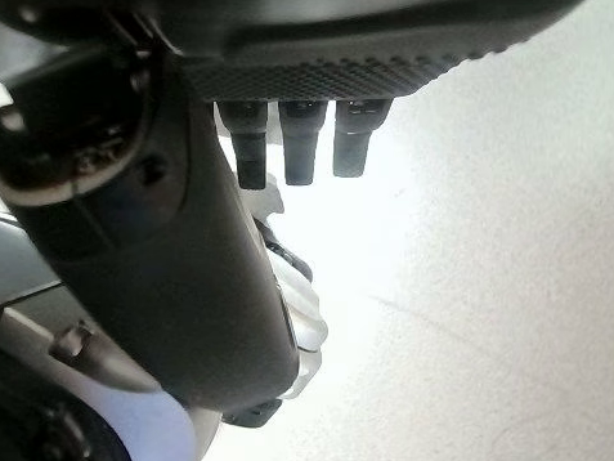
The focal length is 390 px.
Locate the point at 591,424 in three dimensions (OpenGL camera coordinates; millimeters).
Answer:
(426, -294, -616)

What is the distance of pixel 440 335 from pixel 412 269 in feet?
0.363

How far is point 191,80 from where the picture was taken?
61 millimetres

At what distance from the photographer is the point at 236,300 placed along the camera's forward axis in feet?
0.264

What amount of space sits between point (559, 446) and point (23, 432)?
0.741 meters

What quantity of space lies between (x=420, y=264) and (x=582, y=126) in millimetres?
310

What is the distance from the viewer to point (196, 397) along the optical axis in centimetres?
10.4

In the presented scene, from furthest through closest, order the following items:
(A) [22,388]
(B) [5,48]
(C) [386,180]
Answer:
(C) [386,180] → (A) [22,388] → (B) [5,48]

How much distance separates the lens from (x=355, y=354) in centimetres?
61.1

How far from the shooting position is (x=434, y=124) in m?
0.619

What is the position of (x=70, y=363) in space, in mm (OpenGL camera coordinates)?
(-67, -38, -101)

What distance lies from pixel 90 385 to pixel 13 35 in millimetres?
91

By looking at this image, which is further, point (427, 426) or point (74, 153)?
point (427, 426)

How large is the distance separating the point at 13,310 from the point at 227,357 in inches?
2.47

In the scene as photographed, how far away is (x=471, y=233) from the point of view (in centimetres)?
61.9

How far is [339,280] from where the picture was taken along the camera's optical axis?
609 millimetres

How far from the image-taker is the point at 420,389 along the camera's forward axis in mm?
614

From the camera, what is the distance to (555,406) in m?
0.615

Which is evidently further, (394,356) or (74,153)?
(394,356)

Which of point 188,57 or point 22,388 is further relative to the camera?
point 22,388

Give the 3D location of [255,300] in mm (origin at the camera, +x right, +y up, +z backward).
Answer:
(-12, -16, -87)

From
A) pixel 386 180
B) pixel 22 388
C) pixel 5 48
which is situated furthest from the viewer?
pixel 386 180
